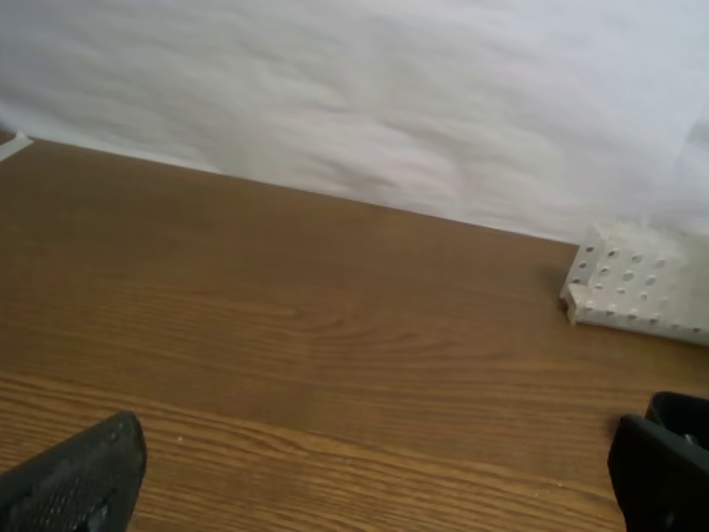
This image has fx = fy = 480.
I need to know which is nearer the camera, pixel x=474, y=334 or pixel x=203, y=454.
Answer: pixel x=203, y=454
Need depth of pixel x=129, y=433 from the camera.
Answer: 9.6 cm
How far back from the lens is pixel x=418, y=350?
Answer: 39.8 cm
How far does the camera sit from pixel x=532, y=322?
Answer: 45.9 cm
